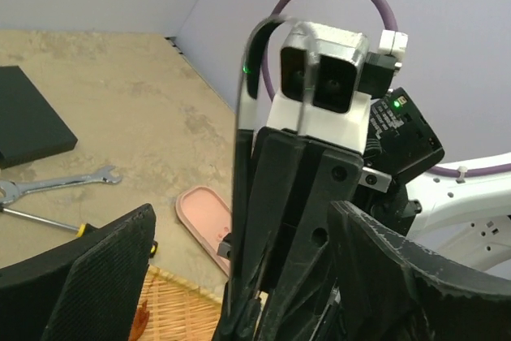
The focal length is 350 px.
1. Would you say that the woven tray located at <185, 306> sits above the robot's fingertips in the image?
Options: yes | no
no
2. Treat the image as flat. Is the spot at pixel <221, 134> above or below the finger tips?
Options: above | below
above
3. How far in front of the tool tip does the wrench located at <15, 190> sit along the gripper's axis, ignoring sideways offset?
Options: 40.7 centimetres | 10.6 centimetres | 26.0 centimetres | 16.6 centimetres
16.6 centimetres
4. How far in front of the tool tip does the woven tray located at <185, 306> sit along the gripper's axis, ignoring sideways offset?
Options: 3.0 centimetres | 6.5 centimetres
6.5 centimetres
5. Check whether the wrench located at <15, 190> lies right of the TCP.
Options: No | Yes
No
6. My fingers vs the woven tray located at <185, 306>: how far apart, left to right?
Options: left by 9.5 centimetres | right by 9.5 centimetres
left by 9.5 centimetres
